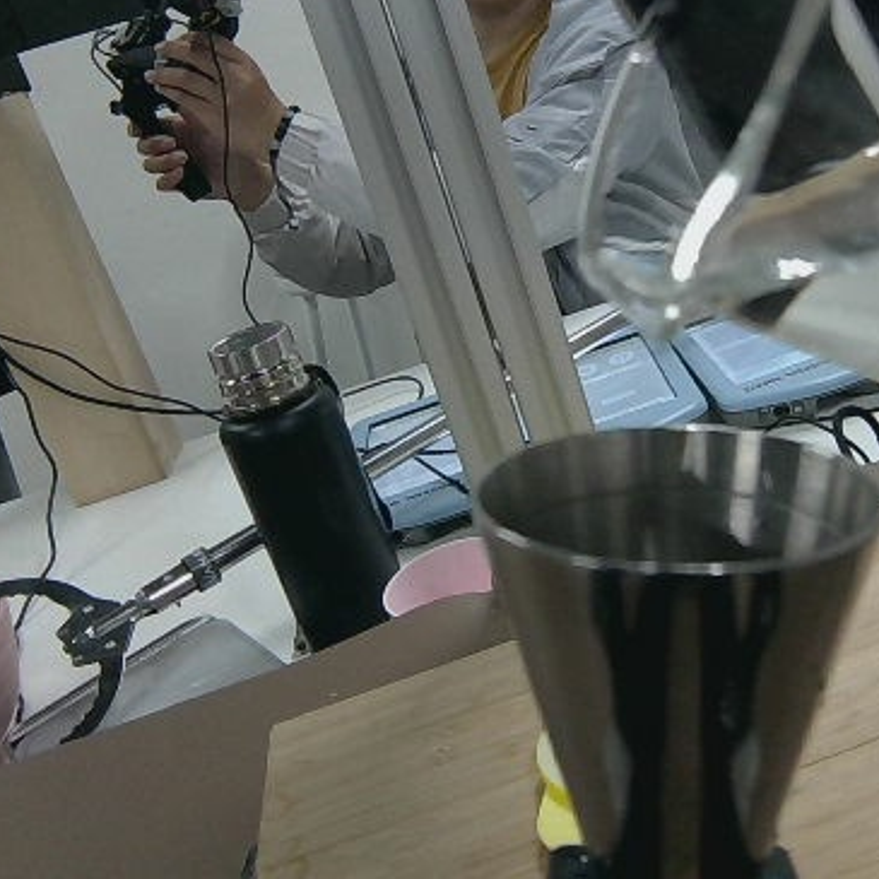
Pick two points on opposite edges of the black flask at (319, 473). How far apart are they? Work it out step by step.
True size ≈ 6.7 cm
Edge pixels: (249, 503), (358, 457)
Apparent size = √((358 - 249)² + (503 - 457)²) = 118 px
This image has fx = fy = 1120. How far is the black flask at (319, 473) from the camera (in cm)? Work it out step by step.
Depth = focal length × true size / apparent size = 1120 × 6.7 / 118 = 63.6 cm
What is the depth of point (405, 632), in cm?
53.1
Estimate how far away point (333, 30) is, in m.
0.440
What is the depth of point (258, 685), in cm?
53.1
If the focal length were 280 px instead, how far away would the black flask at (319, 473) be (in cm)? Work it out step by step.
Depth = focal length × true size / apparent size = 280 × 6.7 / 118 = 15.9 cm
